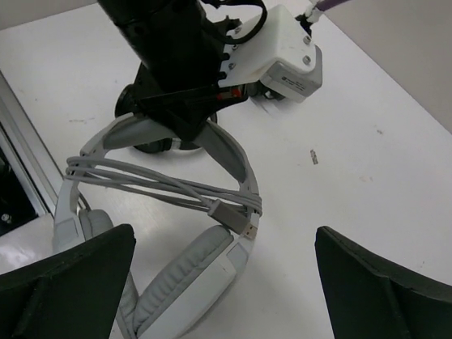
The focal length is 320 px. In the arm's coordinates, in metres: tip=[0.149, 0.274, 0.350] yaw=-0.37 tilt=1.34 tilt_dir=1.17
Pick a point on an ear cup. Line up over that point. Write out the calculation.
Ear cup: at (181, 273)
Where the gripper would land: (210, 282)
Offset right in the picture ~ -0.024 m
Offset up in the picture ~ 0.007 m
Picture right, in the arm's axes = (cos(yaw), sin(yaw)) = (cos(-0.37), sin(-0.37)) = (0.932, -0.362)
Picture up, in the arm's axes = (-sin(yaw), cos(yaw)) = (0.362, 0.932)
Move = offset right * picture right + offset up * picture up = -0.024 * (0.932, -0.362) + 0.007 * (0.362, 0.932) = (-0.020, 0.015) m
New position = tip + move = (0.149, 0.274) + (-0.020, 0.015) = (0.129, 0.289) m
Length of the move = sqrt((-0.020)**2 + 0.015**2) = 0.025 m
Already lined up (within 0.02 m)? 0.025 >= 0.02, so no
